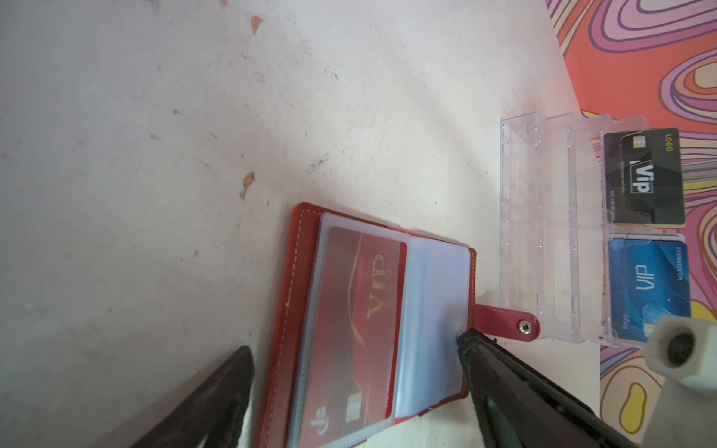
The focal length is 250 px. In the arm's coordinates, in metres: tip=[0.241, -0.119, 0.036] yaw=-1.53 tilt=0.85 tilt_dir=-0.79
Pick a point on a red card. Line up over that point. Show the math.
Red card: at (352, 366)
Where the gripper would land: (328, 347)
Gap right in the picture ~ 0.013 m
Gap up in the picture ~ -0.011 m
Picture right, in the arm's axes = (cos(yaw), sin(yaw)) = (cos(-1.53), sin(-1.53)) = (0.041, -0.999)
Picture up, in the arm's axes = (-sin(yaw), cos(yaw)) = (0.999, 0.041)
Move = gap right * picture right + gap up * picture up = 0.013 * (0.041, -0.999) + (-0.011) * (0.999, 0.041) = (-0.010, -0.013) m
Goal = tip + move = (0.241, -0.119) + (-0.010, -0.013) = (0.231, -0.132) m
Length of the move = sqrt((-0.010)**2 + (-0.013)**2) = 0.016 m
Lined up before moving (within 0.02 m)? 0.016 < 0.02, so yes
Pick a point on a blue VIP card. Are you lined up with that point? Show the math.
Blue VIP card: at (648, 263)
Where the gripper would land: (328, 347)
Gap right in the picture ~ 0.282 m
Gap up in the picture ~ 0.023 m
Picture right, in the arm's axes = (cos(yaw), sin(yaw)) = (cos(-1.53), sin(-1.53)) = (0.041, -0.999)
Picture up, in the arm's axes = (-sin(yaw), cos(yaw)) = (0.999, 0.041)
Move = gap right * picture right + gap up * picture up = 0.282 * (0.041, -0.999) + 0.023 * (0.999, 0.041) = (0.035, -0.281) m
Goal = tip + move = (0.241, -0.119) + (0.035, -0.281) = (0.276, -0.400) m
Length of the move = sqrt(0.035**2 + (-0.281)**2) = 0.283 m
Lined up (within 0.02 m)? 0.283 >= 0.02, so no
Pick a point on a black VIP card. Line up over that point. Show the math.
Black VIP card: at (643, 167)
Where the gripper would land: (328, 347)
Gap right in the picture ~ 0.291 m
Gap up in the picture ~ 0.107 m
Picture right, in the arm's axes = (cos(yaw), sin(yaw)) = (cos(-1.53), sin(-1.53)) = (0.041, -0.999)
Picture up, in the arm's axes = (-sin(yaw), cos(yaw)) = (0.999, 0.041)
Move = gap right * picture right + gap up * picture up = 0.291 * (0.041, -0.999) + 0.107 * (0.999, 0.041) = (0.119, -0.286) m
Goal = tip + move = (0.241, -0.119) + (0.119, -0.286) = (0.360, -0.405) m
Length of the move = sqrt(0.119**2 + (-0.286)**2) = 0.310 m
Lined up before moving (within 0.02 m)? 0.310 >= 0.02, so no
